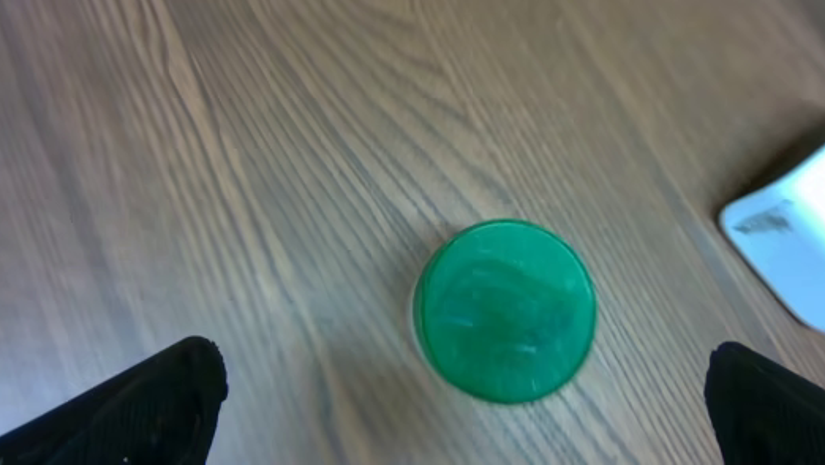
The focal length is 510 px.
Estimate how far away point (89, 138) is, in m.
0.257
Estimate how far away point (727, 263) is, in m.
0.291
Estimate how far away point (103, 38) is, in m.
0.271
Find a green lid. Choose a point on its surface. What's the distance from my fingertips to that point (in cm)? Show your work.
Where the fingertips would meet: pixel (467, 366), depth ≈ 9.5 cm
Green lid: pixel (501, 298), depth ≈ 18.0 cm
Ahead = object depth - fingertip depth = 18.0 - 9.5 = 8.5 cm
Right of the fingertips ≈ 1.2 cm
Down from the fingertips ≈ 0.7 cm
Straight-line distance = √(ahead² + right² + down²) = √(8.5² + 1.2² + 0.7²) = 8.6 cm
